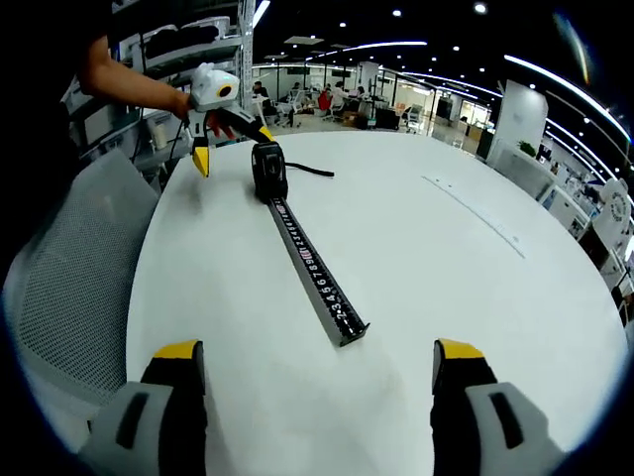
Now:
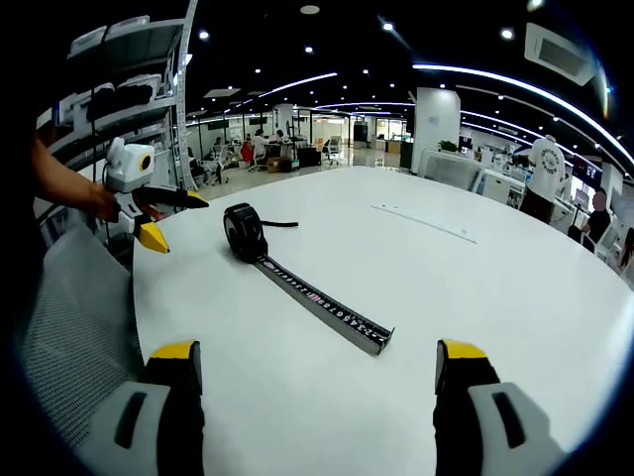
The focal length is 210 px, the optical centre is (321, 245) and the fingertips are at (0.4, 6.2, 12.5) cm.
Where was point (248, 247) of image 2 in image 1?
[265, 186]
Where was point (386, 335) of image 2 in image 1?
[359, 328]
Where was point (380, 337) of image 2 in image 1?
[350, 327]
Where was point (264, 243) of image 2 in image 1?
[284, 186]
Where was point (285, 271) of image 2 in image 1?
[293, 218]
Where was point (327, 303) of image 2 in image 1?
[315, 266]
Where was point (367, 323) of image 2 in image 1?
[344, 304]
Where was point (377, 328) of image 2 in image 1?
[353, 315]
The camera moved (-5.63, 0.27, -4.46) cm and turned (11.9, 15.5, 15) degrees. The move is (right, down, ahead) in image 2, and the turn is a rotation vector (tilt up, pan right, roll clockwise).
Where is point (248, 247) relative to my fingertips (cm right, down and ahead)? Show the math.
Match in image 1: (265, 186)
Lens distortion: small
Corrected for the turn = (265, 186) rotated by (-11.9, -15.5, -15) degrees = (192, 252)
Parallax in x = 192 - 248 = -56 px
Pixels from centre = 192 - 321 = -129 px
Depth = (focal length * move right - pixels from centre * move ahead) / parallax = (210 * (-5.63) - (-129) * (-4.46)) / (-56) = (-1182.3 - 575.34) / (-56) = -1757.64 / (-56) = 31.4 cm
Right of the camera: about -11.4 cm
Down from the camera: about 0.3 cm
Offset = (right, down, depth) - fingertips = (-11.4, 0.3, 31.4) - (0.4, 6.2, 12.5) = (-11.8, -5.9, 18.9) cm
Between the fingers? no
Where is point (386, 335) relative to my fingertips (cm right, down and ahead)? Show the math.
Match in image 1: (359, 328)
Lens distortion: too large to triangulate
Estimated depth: about 19.2 cm
Right of the camera: about 6.7 cm
Down from the camera: about 9.2 cm
Offset = (right, down, depth) - fingertips = (6.7, 9.2, 19.2) - (0.4, 6.2, 12.5) = (6.3, 3.0, 6.7) cm
Between the fingers? no
